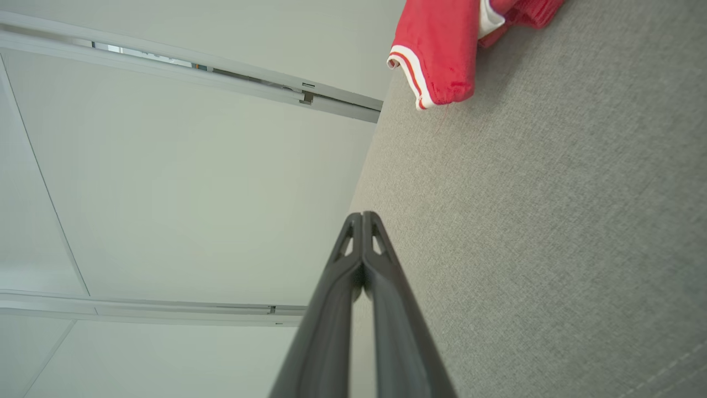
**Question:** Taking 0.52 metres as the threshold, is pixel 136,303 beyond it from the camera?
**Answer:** yep

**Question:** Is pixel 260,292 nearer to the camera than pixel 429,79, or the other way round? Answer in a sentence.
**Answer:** Pixel 429,79 is closer to the camera.

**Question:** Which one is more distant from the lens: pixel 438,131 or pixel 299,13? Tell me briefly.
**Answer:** Pixel 299,13.

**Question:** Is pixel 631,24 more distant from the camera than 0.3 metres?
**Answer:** nope

